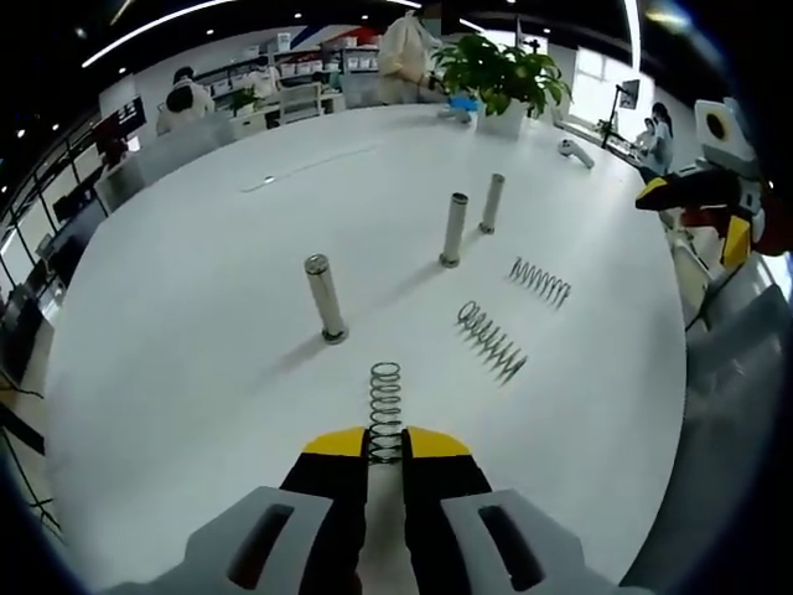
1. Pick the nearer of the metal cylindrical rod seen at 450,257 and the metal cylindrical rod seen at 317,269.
The metal cylindrical rod seen at 317,269.
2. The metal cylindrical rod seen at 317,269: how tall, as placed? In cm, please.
5.9 centimeters.
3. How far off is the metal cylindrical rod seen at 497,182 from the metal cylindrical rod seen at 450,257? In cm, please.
8.3 centimeters.
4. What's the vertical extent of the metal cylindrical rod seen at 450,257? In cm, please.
5.7 centimeters.
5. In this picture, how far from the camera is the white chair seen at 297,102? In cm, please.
199.8 centimeters.
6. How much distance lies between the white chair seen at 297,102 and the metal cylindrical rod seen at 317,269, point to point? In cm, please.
301.3 centimeters.
